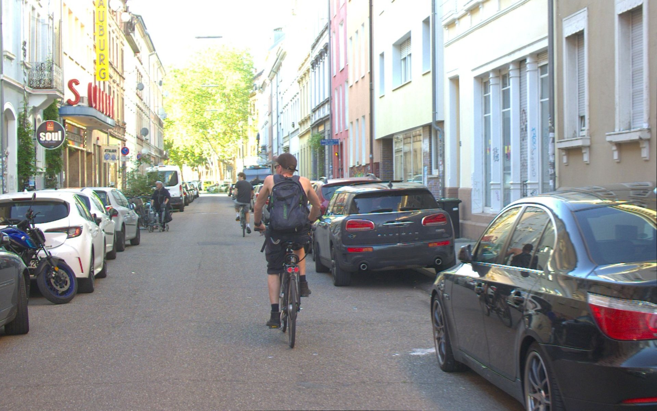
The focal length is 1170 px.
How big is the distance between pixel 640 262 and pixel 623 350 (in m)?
0.64

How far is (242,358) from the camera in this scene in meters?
10.1

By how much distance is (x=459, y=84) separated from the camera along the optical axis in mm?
28841

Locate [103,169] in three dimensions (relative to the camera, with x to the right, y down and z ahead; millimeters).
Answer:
(-11092, -1592, 58374)

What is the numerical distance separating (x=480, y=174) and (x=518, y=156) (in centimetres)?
142

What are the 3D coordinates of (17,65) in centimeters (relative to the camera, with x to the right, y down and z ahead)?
(-924, -402, 3506)

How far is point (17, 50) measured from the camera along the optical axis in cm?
3481

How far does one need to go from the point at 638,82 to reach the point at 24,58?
2405 cm

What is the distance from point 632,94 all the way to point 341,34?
4050 cm

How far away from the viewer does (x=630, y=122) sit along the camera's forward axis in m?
16.6

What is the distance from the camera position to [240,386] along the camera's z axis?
8678 millimetres

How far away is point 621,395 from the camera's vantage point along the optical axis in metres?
5.75

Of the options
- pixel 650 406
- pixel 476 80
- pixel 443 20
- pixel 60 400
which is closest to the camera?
pixel 650 406

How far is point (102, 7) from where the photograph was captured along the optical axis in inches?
2255

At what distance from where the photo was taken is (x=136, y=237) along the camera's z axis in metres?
26.9

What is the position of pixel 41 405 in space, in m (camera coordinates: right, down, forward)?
(-1.98, 1.41, 8.17)

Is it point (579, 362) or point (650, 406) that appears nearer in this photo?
point (650, 406)

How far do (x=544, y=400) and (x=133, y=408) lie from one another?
288 centimetres

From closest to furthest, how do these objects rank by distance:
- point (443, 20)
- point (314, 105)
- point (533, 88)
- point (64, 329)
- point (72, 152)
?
point (64, 329)
point (533, 88)
point (443, 20)
point (72, 152)
point (314, 105)

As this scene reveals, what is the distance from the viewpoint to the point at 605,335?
577 cm

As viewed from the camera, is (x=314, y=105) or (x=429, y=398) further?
(x=314, y=105)

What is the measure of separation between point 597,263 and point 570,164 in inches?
559

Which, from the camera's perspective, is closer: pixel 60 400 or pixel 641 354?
pixel 641 354
